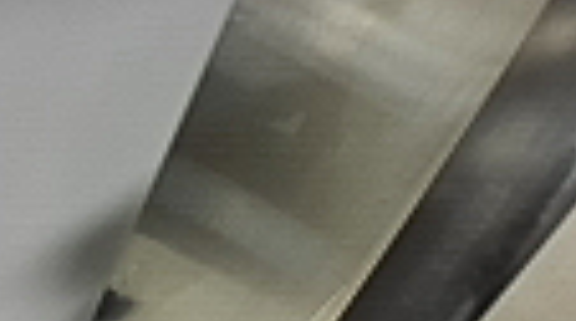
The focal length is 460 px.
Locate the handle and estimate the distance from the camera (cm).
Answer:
(491, 216), 14.0 cm

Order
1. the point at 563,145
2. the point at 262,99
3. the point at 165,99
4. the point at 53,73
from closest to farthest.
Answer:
1. the point at 53,73
2. the point at 165,99
3. the point at 563,145
4. the point at 262,99

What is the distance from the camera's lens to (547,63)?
5.33 inches

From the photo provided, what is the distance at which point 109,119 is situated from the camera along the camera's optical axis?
73 mm

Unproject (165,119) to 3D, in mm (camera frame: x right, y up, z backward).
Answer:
(-23, 8, -87)

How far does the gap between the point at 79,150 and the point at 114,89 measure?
1.2 centimetres

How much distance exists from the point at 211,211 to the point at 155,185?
50 millimetres

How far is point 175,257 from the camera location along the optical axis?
144 millimetres

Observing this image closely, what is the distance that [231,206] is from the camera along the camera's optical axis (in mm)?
163

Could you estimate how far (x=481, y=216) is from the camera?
0.140m

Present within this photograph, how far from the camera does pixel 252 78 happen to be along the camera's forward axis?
0.149 metres

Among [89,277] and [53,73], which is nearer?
[53,73]

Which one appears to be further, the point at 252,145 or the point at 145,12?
the point at 252,145

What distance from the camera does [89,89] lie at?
65 millimetres

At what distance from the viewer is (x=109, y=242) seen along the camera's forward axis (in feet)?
0.309

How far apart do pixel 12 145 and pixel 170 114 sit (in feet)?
0.104

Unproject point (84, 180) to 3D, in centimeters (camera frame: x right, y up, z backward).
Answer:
(-3.5, -0.4, -7.7)
